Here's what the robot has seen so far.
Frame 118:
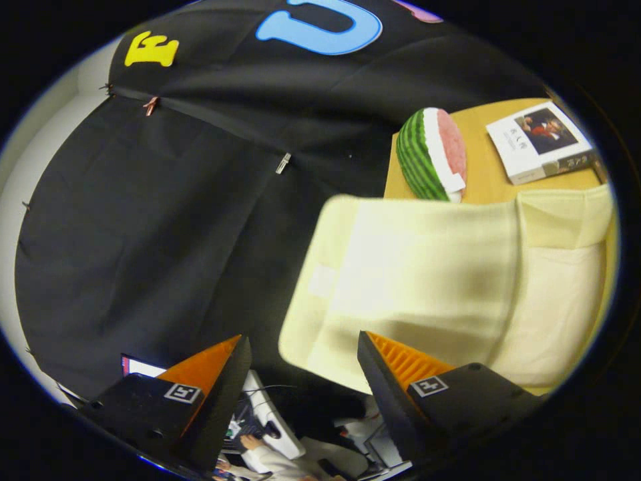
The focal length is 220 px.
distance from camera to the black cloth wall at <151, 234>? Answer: 23.0 inches
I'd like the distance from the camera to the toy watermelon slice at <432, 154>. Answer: 13.8 inches
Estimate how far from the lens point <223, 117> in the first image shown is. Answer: 27.4 inches
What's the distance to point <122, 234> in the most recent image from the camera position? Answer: 20.4 inches
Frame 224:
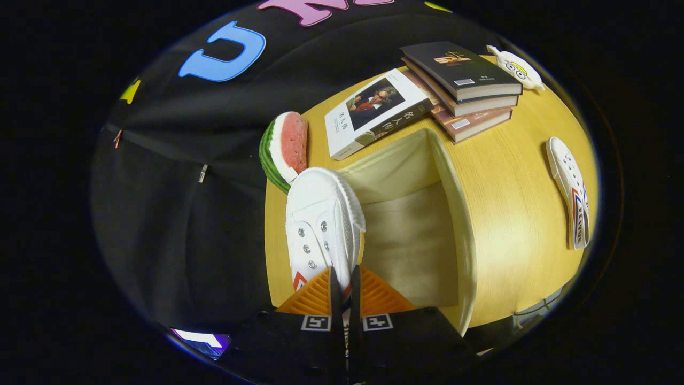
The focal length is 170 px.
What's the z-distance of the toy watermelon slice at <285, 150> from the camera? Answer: 17.1 inches
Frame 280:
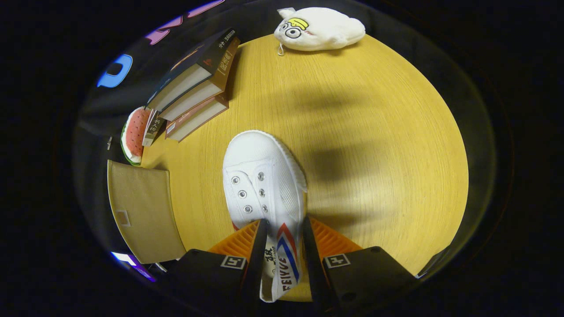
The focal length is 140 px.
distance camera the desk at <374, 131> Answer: 6.0 inches
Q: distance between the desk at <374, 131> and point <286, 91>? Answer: 5.9 inches
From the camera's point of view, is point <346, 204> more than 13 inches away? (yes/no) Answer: No
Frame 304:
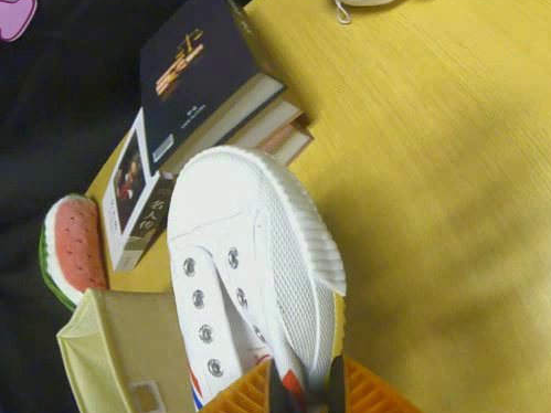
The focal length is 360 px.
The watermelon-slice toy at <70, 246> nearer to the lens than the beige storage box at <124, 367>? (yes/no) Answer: No
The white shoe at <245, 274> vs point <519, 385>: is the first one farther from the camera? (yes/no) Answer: No
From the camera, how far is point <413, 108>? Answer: 12.7 inches
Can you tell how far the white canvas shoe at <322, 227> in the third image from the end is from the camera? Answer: 5.6 inches
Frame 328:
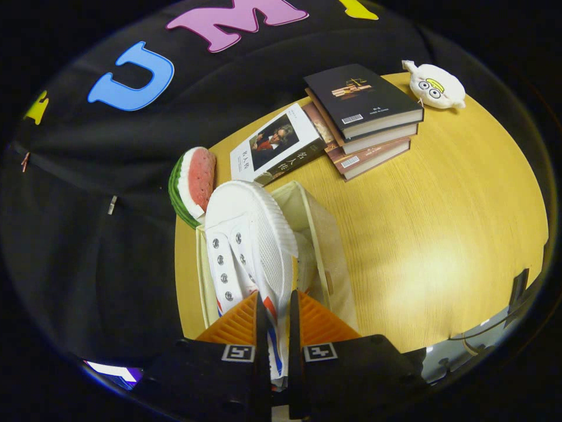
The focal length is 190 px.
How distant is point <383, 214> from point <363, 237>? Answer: 2.4 inches
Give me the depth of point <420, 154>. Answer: 12.3 inches
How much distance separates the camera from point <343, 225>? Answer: 14.1 inches
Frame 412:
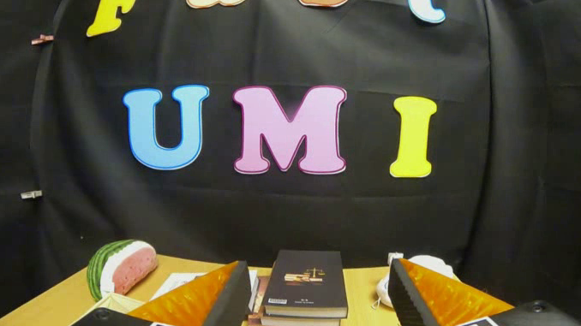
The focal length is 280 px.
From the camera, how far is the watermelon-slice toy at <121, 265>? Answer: 24.5 inches
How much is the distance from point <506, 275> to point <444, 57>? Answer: 40.9 inches
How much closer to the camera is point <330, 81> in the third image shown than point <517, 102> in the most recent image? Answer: 23.6 inches
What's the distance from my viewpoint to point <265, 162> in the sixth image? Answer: 36.7 inches
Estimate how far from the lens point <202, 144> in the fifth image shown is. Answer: 29.8 inches
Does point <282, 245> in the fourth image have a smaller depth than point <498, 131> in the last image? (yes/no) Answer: Yes
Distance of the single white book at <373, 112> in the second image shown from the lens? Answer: 13.3 inches
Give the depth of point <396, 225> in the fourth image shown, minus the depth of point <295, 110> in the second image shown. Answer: -13.4 inches
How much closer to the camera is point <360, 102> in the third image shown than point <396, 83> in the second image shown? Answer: 5.6 inches
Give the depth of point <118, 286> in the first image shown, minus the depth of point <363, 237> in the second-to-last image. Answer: 6.3 inches
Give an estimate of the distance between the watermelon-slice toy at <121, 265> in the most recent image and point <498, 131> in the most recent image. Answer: 54.9 inches
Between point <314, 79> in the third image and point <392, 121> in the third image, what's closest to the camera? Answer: Point <392, 121> in the third image
